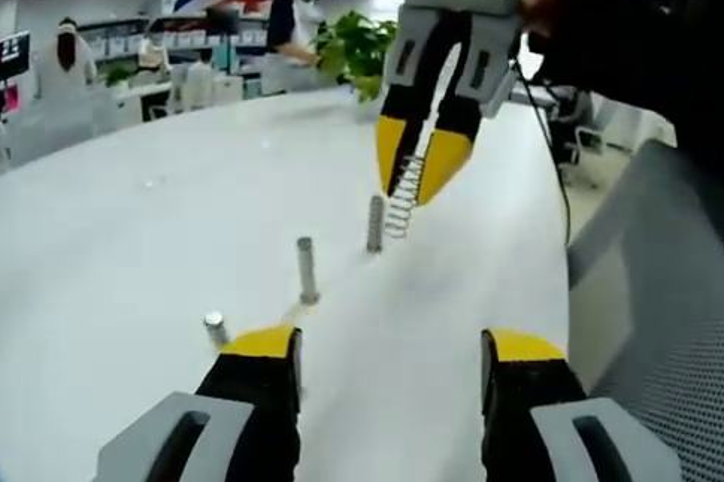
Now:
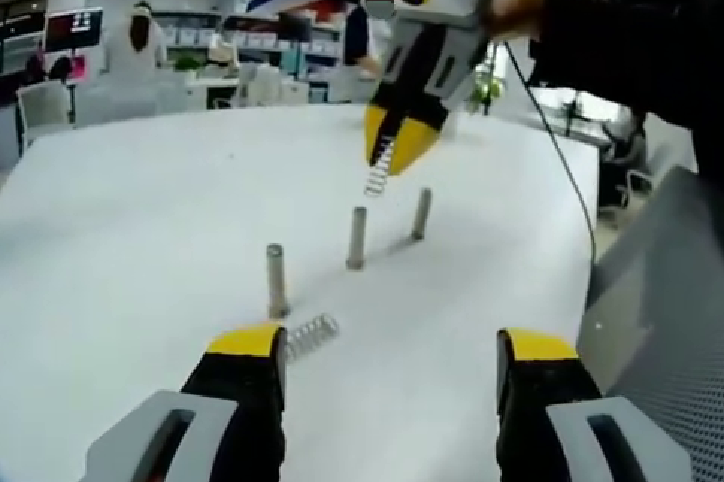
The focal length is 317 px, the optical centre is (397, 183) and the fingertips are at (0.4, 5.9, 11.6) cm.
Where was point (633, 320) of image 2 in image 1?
[620, 313]
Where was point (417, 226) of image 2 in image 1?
[372, 237]
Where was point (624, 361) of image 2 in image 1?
[608, 355]
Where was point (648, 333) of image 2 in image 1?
[632, 324]
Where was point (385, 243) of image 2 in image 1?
[342, 264]
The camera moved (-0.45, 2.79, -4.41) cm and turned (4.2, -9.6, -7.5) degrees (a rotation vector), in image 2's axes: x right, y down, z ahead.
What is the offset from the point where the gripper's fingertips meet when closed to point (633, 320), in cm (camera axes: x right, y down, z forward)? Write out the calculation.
Same point in image 1: (620, 313)
Lens distortion: too large to triangulate
Depth by eye ≈ 20.4 cm
Right of the camera ≈ 21.0 cm
Down from the camera ≈ 12.2 cm
From the fingertips = (right, down, depth) - fingertips = (21.0, 12.2, 20.4) - (0.4, 5.9, 11.6) = (20.6, 6.3, 8.8) cm
Between the fingers? no
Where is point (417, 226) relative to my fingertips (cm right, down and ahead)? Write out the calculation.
Same point in image 1: (372, 237)
Lens distortion: small
Without the rotation = (372, 237) rotated by (-4.2, 9.6, 7.5) degrees = (417, 261)
Shift in y = 261 - 226 = 35 px
Pixels from centre = 261 - 183 = 78 px
Depth = (focal length × move down - pixels from centre × move ahead) / shift = (317 × 2.79 - 78 × (-4.41)) / 35 = (884.43 - (-343.98)) / 35 = 1228.41 / 35 = 35.1 cm
Right of the camera = (x - centre x) × depth / focal length = (417 - 397) × 35.1 / 317 = 2.2 cm
Down from the camera = (y - centre y) × depth / focal length = (226 - 183) × 35.1 / 317 = 4.8 cm
From the fingertips = (right, down, depth) - fingertips = (2.2, 4.8, 35.1) - (0.4, 5.9, 11.6) = (1.8, -1.1, 23.5) cm
Between the fingers? no
